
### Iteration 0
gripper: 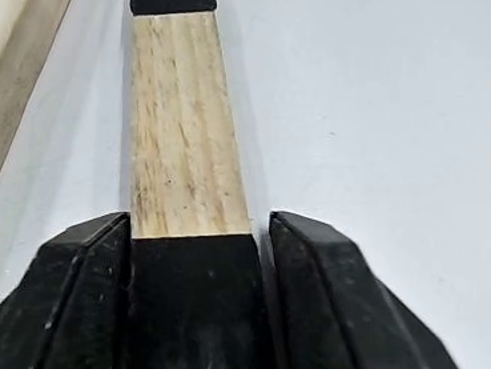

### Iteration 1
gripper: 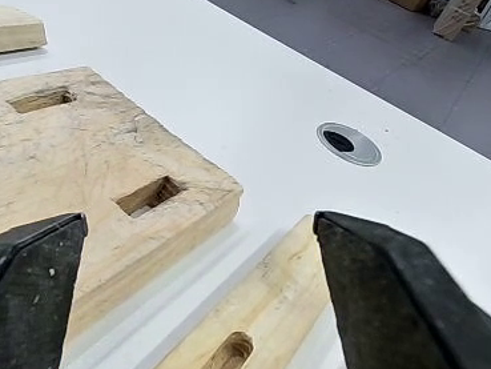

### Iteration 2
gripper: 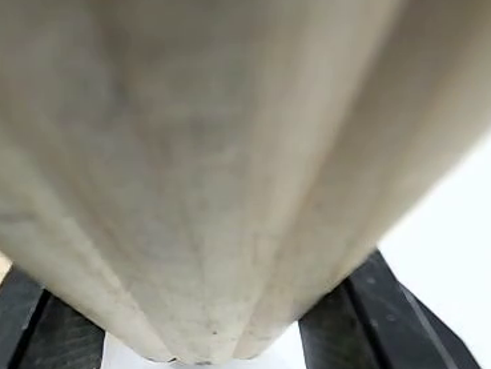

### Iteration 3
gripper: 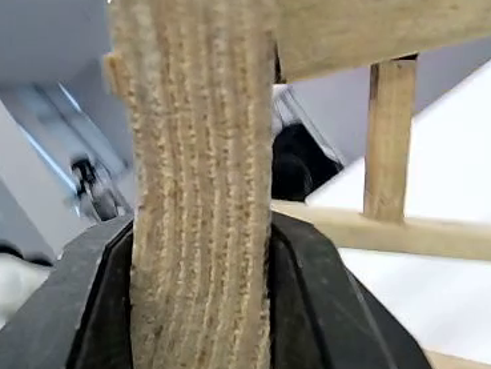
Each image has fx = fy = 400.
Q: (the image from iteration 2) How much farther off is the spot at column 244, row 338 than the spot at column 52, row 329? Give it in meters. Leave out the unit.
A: 0.031
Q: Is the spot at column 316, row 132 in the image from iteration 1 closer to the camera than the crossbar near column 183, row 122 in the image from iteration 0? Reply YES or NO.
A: NO
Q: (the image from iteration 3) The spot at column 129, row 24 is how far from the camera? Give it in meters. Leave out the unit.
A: 0.072
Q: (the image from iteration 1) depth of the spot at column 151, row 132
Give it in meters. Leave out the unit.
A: 0.225
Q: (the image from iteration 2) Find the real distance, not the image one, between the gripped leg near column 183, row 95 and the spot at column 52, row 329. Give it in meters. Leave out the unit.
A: 0.046
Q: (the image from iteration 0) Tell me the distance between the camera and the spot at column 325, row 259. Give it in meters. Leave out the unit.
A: 0.072
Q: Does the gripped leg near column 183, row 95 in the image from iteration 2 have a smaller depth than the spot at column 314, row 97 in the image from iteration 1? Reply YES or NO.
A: YES
